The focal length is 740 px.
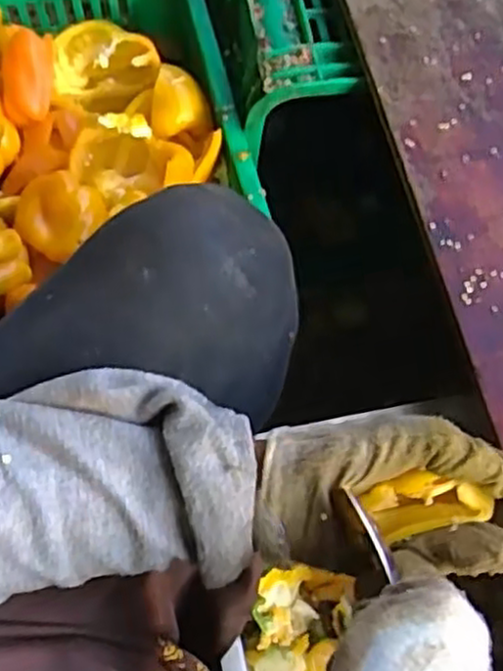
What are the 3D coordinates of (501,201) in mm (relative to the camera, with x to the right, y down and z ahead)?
(186, -97, 549)

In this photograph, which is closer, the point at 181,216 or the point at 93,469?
the point at 93,469

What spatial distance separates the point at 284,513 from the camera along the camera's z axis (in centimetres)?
36.4

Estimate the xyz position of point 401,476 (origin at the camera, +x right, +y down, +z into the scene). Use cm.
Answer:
(7.7, 7.3, 36.5)

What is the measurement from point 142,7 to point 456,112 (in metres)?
0.341

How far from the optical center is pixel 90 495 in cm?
34.5

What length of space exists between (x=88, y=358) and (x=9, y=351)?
41mm

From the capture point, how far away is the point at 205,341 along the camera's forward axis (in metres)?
0.392

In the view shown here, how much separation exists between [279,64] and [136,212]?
0.253m

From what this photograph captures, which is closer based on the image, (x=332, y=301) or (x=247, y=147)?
(x=247, y=147)

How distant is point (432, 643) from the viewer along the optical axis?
0.290 meters

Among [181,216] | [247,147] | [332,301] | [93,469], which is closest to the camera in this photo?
[93,469]

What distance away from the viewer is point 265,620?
551 mm

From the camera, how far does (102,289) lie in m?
0.396

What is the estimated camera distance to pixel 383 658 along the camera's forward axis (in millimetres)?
288

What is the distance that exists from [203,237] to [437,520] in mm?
193

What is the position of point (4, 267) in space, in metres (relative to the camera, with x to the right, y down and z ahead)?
(-0.181, -0.047, 0.571)

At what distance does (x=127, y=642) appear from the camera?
0.392 meters

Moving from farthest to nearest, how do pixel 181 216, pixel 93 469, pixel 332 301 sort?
1. pixel 332 301
2. pixel 181 216
3. pixel 93 469

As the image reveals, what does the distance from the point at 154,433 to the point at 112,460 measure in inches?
0.95

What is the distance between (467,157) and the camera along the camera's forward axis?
0.565 meters

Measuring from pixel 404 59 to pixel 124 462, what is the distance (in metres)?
0.404
